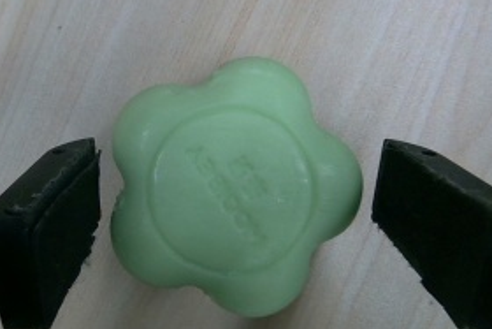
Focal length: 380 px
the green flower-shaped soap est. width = 6.2 cm.
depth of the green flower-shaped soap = 8.8 cm.
